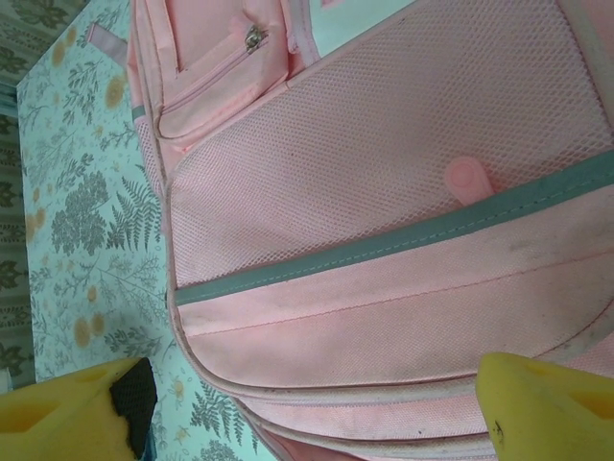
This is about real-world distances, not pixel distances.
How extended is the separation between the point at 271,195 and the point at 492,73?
4.10 inches

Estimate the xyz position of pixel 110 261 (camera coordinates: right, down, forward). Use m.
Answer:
(-0.238, 0.038, 0.446)

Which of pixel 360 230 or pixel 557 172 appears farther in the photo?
pixel 360 230

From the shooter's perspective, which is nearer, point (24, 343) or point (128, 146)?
point (128, 146)

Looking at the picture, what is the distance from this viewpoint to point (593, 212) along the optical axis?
109 millimetres

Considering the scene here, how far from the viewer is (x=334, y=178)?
0.163 metres

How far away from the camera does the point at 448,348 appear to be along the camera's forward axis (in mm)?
122

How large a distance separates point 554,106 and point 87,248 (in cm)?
51.3

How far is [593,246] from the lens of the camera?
0.354ft

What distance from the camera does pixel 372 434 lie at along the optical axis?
16.3cm

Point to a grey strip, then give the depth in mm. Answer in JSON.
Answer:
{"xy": [384, 245], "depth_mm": 140}

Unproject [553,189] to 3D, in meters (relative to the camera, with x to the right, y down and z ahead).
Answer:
(0.077, -0.013, 0.117)

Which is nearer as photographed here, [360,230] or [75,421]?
[75,421]

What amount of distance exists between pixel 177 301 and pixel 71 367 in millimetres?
387

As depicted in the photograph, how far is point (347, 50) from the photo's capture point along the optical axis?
174 millimetres

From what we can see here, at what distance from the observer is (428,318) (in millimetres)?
127

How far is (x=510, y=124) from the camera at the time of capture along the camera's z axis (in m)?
0.129

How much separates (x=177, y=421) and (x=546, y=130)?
0.391m
